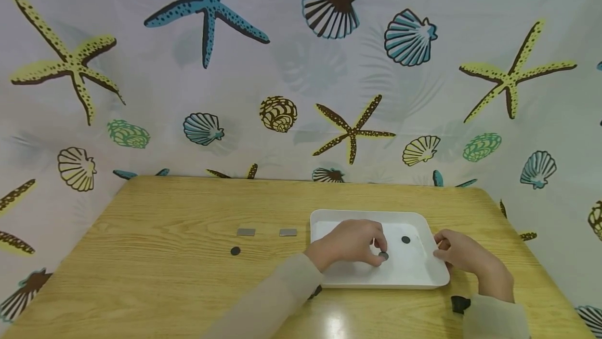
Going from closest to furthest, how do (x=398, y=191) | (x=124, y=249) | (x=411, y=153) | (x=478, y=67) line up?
(x=478, y=67) → (x=124, y=249) → (x=411, y=153) → (x=398, y=191)

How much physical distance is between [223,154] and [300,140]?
20.6 centimetres

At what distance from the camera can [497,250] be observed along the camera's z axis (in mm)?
567

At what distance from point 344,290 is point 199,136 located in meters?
0.482

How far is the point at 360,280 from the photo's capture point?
0.501m

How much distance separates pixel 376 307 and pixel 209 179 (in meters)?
0.533

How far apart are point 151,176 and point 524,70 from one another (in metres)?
0.915

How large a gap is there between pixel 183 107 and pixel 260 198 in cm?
29.0

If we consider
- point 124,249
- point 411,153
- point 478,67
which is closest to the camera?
point 478,67

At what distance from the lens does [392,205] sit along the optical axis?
66.5 cm

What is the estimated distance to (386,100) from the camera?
53.4 centimetres

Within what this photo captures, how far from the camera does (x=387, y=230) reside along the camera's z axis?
0.601 meters

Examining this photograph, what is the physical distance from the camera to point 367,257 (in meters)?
0.443

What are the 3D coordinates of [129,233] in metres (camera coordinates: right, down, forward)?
(-0.371, 0.155, 0.582)

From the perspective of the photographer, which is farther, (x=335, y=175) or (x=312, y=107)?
(x=335, y=175)

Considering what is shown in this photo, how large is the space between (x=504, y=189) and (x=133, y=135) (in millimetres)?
947

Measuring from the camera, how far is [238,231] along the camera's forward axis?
587 mm

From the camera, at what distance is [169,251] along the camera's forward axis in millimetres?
545

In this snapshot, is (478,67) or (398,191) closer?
(478,67)

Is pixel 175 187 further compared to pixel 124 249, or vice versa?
pixel 175 187

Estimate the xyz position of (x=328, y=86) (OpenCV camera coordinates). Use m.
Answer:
(0.056, -0.186, 0.513)

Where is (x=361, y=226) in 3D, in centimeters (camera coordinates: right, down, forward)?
(11.0, 11.5, 46.2)

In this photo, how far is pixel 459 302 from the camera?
0.418m
